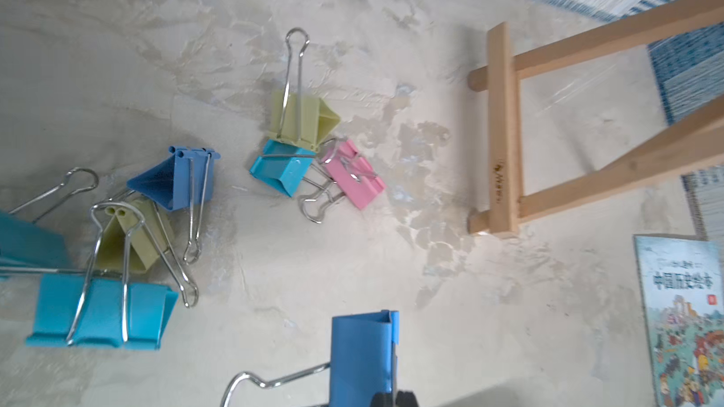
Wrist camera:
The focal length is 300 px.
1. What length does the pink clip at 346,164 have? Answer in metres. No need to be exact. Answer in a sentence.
The longest side of the pink clip at 346,164 is approximately 0.05 metres.
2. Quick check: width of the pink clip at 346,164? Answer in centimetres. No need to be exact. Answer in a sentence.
The breadth of the pink clip at 346,164 is about 3 centimetres.
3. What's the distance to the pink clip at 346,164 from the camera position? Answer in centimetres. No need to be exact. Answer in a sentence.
The pink clip at 346,164 is at a depth of 24 centimetres.
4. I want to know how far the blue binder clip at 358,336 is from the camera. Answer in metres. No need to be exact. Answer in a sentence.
The blue binder clip at 358,336 has a depth from the camera of 0.11 metres.
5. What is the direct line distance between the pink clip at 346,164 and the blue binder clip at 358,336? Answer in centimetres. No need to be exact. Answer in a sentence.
A string stretched from the pink clip at 346,164 to the blue binder clip at 358,336 would measure 16 centimetres.
